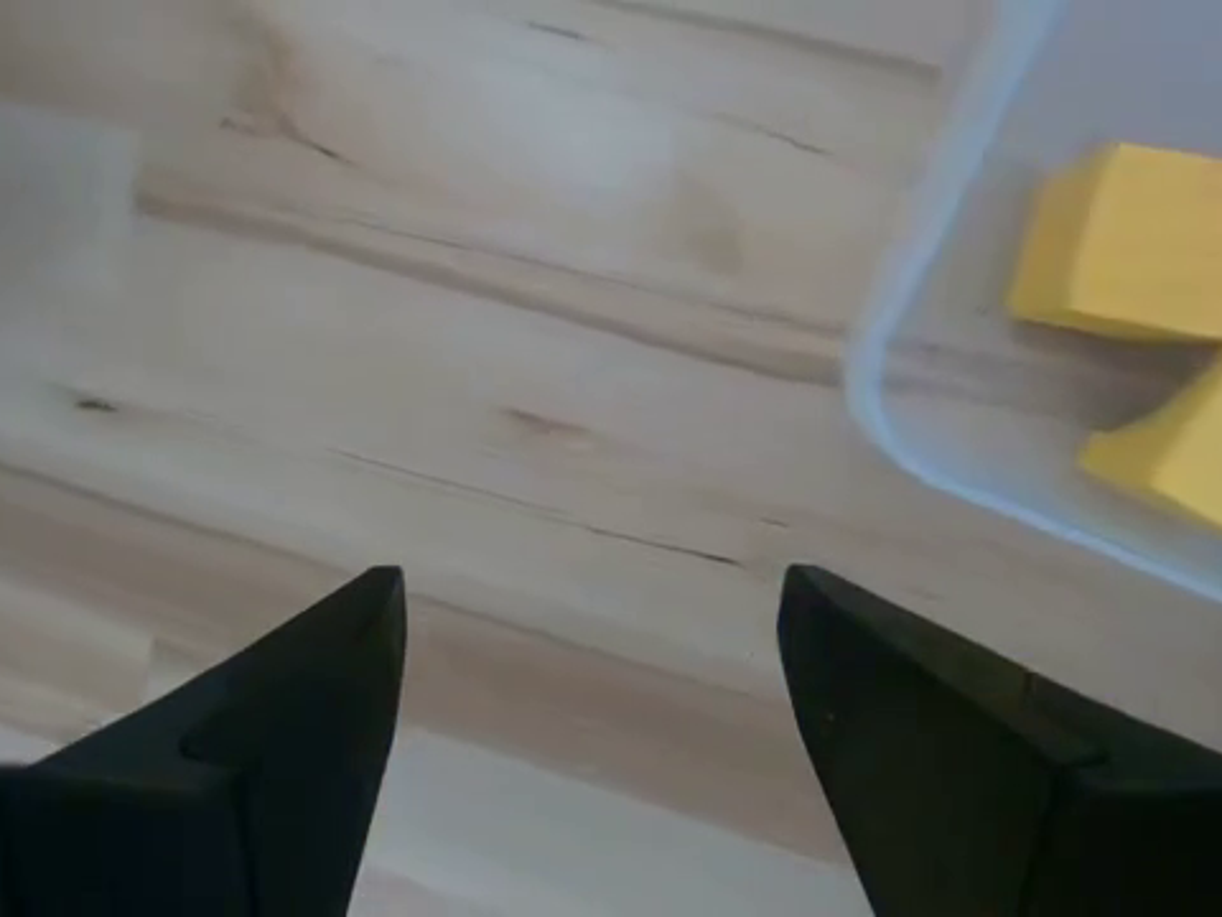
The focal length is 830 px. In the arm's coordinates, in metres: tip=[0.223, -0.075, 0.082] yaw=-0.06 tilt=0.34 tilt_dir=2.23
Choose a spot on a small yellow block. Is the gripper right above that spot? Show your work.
Small yellow block: pixel (1157, 220)
Where the gripper would land: (653, 503)
Error right in the image ≈ 0.089 m
Error up in the image ≈ 0.057 m
Image right, in the arm's axes = (cos(yaw), sin(yaw)) = (cos(-0.06), sin(-0.06)) = (0.998, -0.060)
Image up, in the arm's axes = (-sin(yaw), cos(yaw)) = (0.060, 0.998)
Move = error right × image right + error up × image up = 0.089 × (0.998, -0.060) + 0.057 × (0.060, 0.998) = (0.092, 0.052) m
New position = tip + move = (0.223, -0.075) + (0.092, 0.052) = (0.315, -0.023) m
Length of the move = √(0.092² + 0.052²) = 0.106 m
Lined up (within 0.02 m)? 0.106 ≥ 0.02, so no
